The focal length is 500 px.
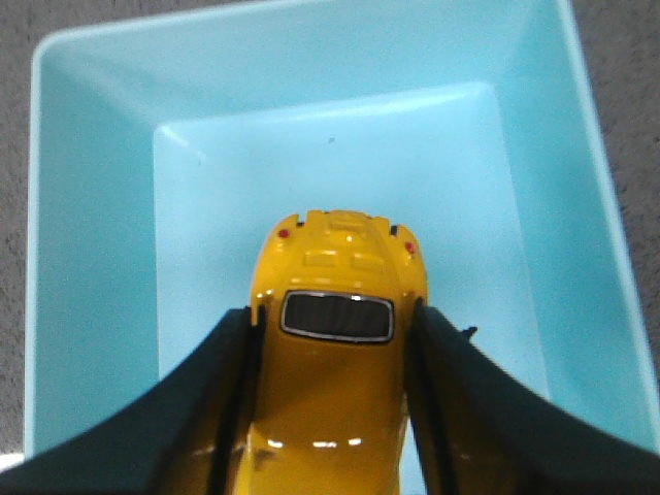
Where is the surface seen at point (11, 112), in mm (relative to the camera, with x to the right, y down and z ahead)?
(-219, -77, 350)

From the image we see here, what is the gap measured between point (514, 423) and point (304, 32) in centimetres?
21.2

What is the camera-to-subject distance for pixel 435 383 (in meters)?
0.096

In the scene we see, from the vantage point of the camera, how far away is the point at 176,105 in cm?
30.5

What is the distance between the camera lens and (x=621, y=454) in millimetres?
62

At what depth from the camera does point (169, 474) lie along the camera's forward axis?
0.062 m

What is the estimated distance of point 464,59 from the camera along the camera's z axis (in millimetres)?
281

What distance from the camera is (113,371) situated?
0.256 meters

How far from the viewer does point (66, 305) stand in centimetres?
22.6

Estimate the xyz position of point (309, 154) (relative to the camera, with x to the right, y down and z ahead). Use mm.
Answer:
(-13, -44, 318)

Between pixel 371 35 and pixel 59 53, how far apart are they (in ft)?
0.487

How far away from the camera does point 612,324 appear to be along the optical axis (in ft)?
0.653

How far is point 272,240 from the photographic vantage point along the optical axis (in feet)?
0.421

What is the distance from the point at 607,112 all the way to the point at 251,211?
223 millimetres

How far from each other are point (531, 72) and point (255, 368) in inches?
8.26

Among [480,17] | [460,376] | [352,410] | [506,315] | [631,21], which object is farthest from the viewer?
[631,21]

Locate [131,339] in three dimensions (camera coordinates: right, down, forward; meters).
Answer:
(-0.108, 0.062, 0.275)

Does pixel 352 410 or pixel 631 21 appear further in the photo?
pixel 631 21

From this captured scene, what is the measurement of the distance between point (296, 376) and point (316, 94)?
0.225 meters

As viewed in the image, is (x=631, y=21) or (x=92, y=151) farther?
(x=631, y=21)

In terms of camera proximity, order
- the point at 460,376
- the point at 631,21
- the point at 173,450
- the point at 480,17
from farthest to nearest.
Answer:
the point at 631,21, the point at 480,17, the point at 460,376, the point at 173,450

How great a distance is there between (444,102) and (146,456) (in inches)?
11.30

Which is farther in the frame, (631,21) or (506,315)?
(631,21)
